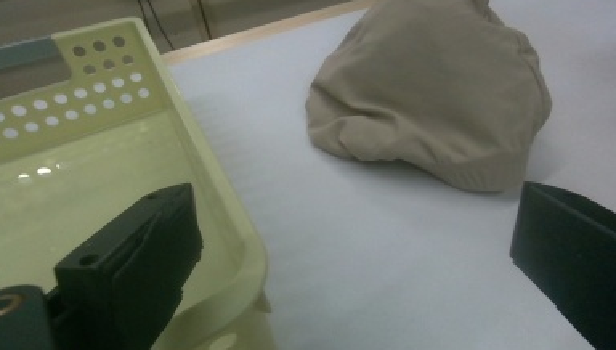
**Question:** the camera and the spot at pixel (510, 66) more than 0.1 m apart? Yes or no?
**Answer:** yes

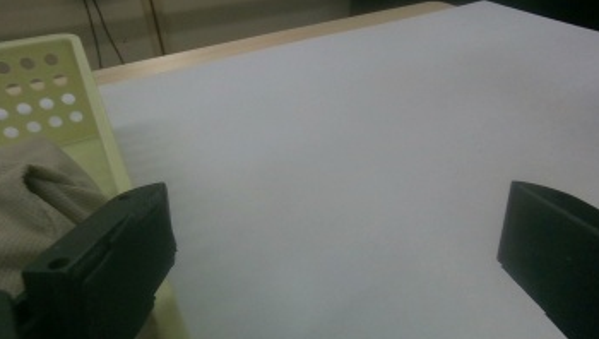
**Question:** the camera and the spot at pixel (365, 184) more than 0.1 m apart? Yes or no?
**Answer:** yes

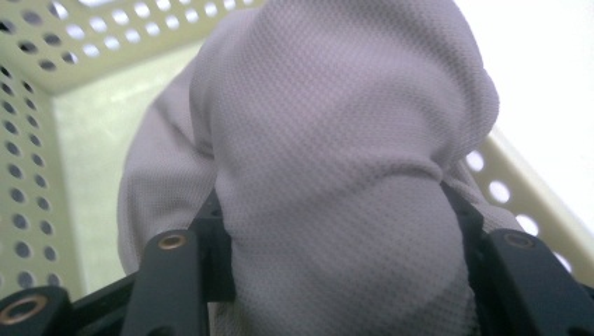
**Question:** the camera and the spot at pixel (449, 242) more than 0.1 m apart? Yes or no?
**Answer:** no

